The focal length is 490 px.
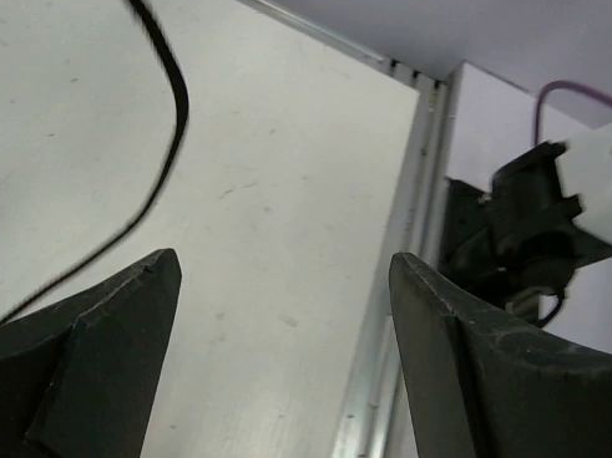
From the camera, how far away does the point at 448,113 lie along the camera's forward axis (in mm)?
560

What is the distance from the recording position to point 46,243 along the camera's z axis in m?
0.34

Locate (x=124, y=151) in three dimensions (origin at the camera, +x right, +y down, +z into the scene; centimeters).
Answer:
(-14.6, -6.3, 38.9)

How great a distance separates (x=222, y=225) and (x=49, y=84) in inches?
7.34

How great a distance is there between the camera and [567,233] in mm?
310

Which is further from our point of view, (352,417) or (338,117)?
(338,117)

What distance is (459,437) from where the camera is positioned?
8.6 cm

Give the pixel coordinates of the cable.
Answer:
[181,103]

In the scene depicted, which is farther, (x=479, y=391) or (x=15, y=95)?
(x=15, y=95)

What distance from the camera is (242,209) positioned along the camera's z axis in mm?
402

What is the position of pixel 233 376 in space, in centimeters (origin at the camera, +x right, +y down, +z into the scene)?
(-5.0, 10.1, 34.0)

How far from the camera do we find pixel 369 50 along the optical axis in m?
0.58

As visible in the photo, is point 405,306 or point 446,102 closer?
point 405,306

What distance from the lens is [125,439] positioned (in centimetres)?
11.1

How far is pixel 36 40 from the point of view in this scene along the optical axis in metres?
0.41

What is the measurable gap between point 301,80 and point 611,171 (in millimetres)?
301

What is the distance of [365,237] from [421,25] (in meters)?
0.29

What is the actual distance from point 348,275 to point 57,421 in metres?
0.34
